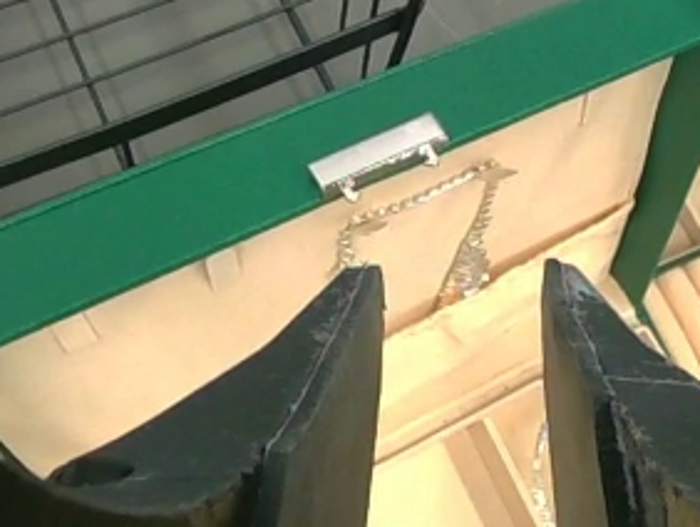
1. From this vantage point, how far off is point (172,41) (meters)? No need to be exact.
About 0.47 meters
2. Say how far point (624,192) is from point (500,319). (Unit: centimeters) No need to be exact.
About 6 centimeters
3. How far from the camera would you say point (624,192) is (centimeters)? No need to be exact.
About 34 centimeters
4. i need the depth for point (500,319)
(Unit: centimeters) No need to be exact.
About 36 centimeters
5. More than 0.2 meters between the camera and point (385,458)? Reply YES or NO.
YES
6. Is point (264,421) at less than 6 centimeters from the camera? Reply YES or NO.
NO
